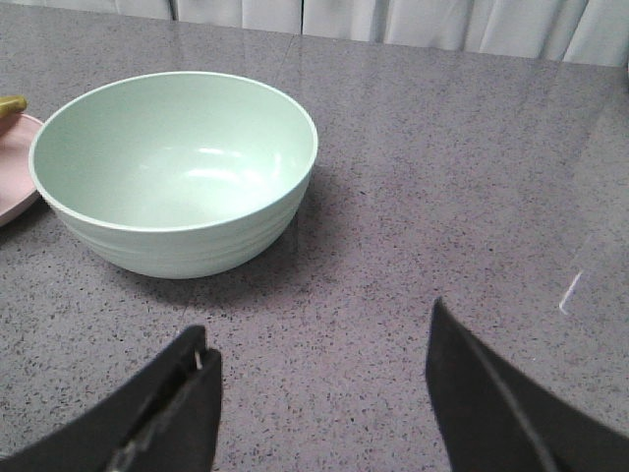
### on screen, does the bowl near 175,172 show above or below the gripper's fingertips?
The bowl near 175,172 appears above the gripper's fingertips in the frame.

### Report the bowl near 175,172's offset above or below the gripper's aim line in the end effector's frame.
Go 0.039 metres down.

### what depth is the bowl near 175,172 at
Roughly 0.440 metres.

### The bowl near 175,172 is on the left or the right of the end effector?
I'm going with left.

